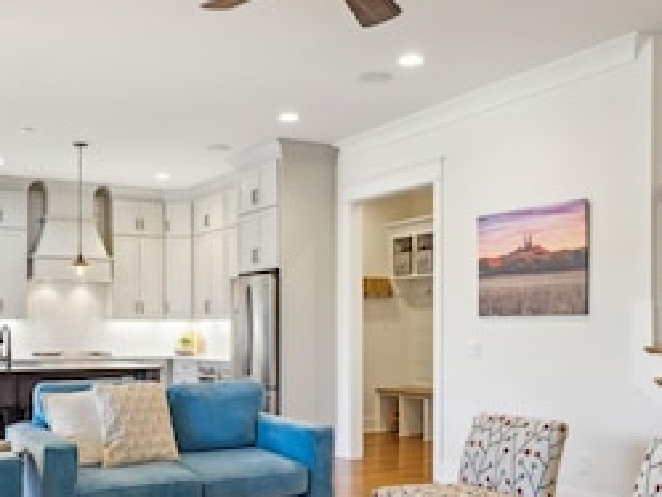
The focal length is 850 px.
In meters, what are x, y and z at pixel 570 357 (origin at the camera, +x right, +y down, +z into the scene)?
(1.47, 0.69, 5.40)

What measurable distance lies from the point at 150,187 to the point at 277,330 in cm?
315

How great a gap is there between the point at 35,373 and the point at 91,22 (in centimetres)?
279

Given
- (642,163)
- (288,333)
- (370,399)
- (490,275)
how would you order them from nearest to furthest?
(642,163)
(490,275)
(288,333)
(370,399)

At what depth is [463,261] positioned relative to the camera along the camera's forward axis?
6.24m

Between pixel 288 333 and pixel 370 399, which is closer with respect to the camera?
pixel 288 333

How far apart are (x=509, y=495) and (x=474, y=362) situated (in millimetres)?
2450

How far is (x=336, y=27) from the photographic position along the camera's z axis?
184 inches

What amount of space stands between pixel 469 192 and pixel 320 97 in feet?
4.09

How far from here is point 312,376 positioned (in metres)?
7.34

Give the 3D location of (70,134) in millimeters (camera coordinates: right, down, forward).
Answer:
(-2163, -931, 6972)

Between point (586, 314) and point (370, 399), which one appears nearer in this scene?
point (586, 314)

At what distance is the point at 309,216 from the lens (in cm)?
745

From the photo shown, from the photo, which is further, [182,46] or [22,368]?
[22,368]

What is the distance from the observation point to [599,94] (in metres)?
5.30

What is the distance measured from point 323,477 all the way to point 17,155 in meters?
4.88

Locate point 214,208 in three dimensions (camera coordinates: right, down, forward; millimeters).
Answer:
(-1298, -416, 9284)

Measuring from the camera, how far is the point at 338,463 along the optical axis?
6830 mm

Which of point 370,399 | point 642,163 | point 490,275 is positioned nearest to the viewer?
point 642,163

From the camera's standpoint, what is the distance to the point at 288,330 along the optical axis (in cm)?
727

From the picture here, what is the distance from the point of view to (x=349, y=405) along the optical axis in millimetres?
7190

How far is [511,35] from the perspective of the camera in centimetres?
492

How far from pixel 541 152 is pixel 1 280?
569 centimetres
